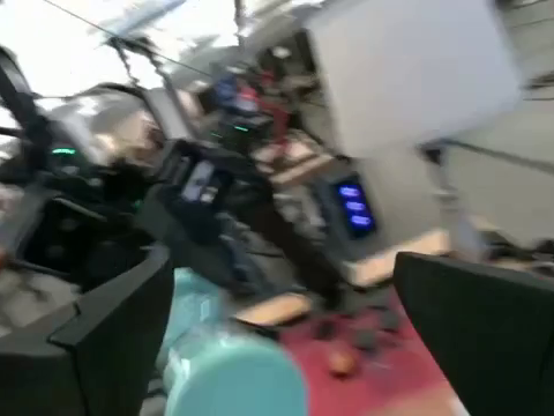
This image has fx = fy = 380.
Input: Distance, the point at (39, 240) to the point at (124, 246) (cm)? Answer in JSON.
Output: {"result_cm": 5.0}
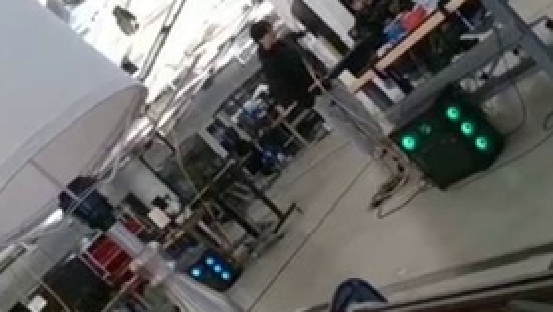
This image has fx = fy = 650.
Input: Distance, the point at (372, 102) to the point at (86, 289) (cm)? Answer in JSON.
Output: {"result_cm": 239.6}
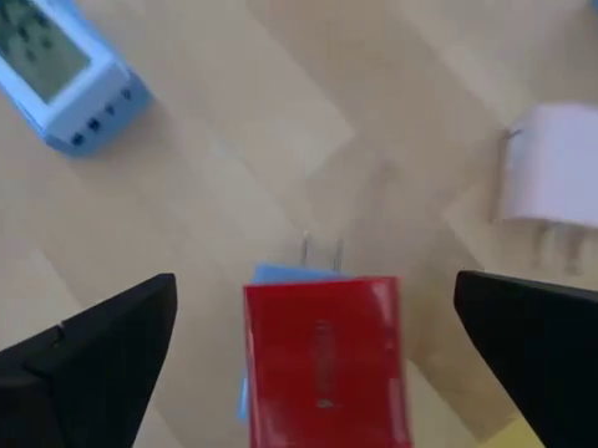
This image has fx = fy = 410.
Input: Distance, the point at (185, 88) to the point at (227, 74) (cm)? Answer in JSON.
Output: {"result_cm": 2.0}
